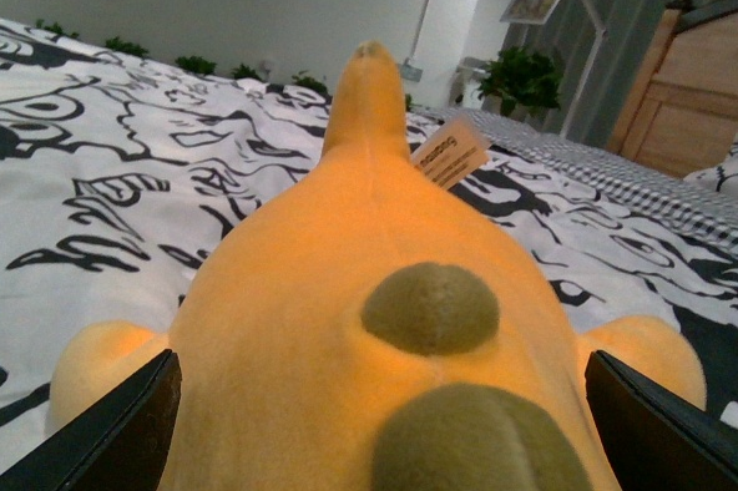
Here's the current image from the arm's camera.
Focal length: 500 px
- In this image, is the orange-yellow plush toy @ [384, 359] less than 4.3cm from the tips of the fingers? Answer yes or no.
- yes
